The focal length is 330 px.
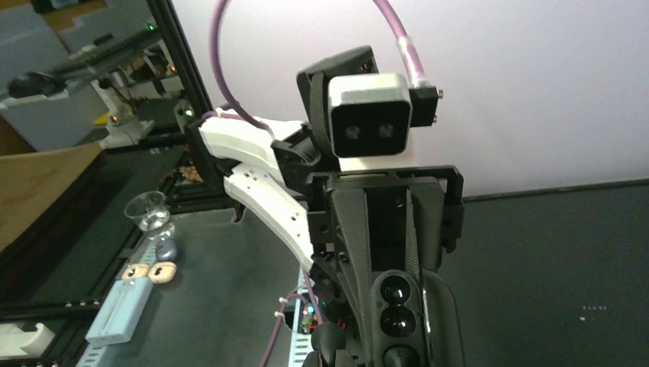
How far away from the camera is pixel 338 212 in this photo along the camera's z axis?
19.0 centimetres

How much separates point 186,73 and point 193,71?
0.52 inches

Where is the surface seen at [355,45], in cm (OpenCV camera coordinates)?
(6.3, -25.3, 59.9)

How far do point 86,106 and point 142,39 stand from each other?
2.377m

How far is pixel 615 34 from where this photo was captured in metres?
0.563

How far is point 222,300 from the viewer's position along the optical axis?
61.5 cm

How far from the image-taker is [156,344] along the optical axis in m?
0.565

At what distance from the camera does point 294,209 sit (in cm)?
49.4

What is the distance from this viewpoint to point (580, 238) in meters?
0.587

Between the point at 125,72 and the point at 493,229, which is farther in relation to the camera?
the point at 125,72

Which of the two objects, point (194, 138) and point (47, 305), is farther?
point (47, 305)

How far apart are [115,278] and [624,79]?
108.6cm

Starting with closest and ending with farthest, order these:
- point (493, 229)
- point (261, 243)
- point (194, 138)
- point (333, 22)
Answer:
point (194, 138) < point (333, 22) < point (493, 229) < point (261, 243)

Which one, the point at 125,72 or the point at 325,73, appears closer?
the point at 325,73

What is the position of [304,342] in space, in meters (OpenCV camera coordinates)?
(-0.025, 0.252, 0.526)

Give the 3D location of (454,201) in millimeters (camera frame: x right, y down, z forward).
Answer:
(84, 11, 207)

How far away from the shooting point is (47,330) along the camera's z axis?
2.033 feet

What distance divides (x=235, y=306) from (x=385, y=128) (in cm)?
52.8

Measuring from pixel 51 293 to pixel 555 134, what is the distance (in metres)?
1.127

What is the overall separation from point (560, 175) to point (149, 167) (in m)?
1.170

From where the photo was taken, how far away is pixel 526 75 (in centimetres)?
61.3

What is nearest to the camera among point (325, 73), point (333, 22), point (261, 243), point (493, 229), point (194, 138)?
point (325, 73)

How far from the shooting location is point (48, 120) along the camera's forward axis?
2.383 meters
